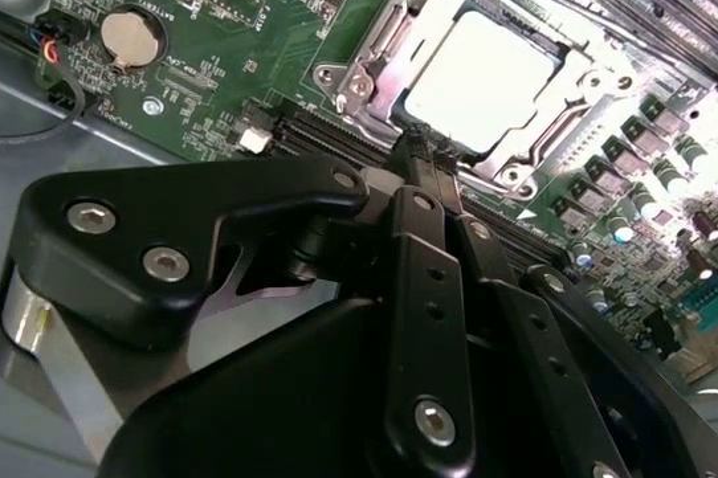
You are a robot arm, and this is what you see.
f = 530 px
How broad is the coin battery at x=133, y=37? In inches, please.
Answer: Around 0.9 inches, I'd say.
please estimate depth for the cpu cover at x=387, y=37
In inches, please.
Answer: I'd say 7.0 inches.
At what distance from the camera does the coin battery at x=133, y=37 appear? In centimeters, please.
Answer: Its depth is about 18.3 centimeters.
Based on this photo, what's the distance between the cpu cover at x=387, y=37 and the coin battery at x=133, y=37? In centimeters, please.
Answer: Best guess: 8.9 centimeters.
